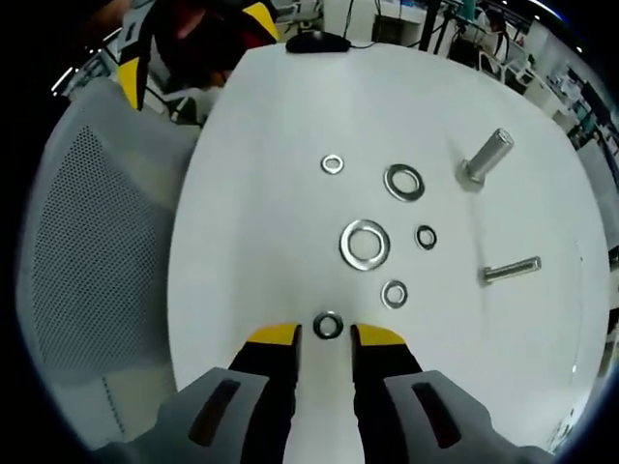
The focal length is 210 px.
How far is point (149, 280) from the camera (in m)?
0.131
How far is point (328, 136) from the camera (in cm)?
16.7
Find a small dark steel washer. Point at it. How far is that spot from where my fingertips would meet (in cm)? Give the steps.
Where the fingertips would meet: pixel (322, 329), depth ≈ 12.5 cm
Small dark steel washer: pixel (328, 326), depth ≈ 12.0 cm
Forward = object depth − fingertip depth = 12.0 − 12.5 = -0.5 cm
Right of the fingertips ≈ 0.3 cm
Down from the fingertips ≈ -0.5 cm
Straight-line distance = √(forward² + right² + down²) = √((-0.5)² + 0.3² + (-0.5)²) = 0.8 cm
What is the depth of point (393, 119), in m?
0.174
